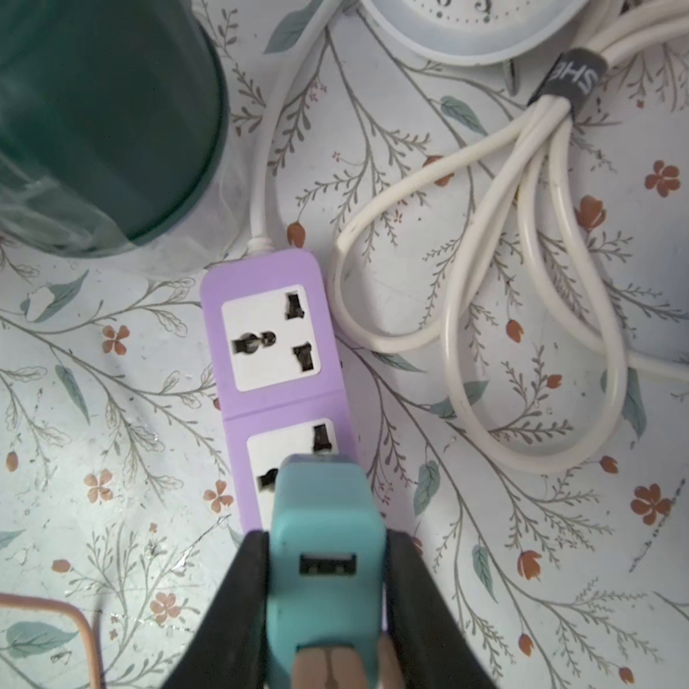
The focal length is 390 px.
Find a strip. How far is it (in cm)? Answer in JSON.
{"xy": [267, 274], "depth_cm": 15.2}
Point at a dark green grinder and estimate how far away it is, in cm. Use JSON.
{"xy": [20, 119], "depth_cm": 8.0}
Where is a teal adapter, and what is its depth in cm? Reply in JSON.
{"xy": [321, 507], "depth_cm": 8.6}
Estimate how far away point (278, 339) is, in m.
0.150
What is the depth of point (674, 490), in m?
0.173
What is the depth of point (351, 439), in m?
0.147
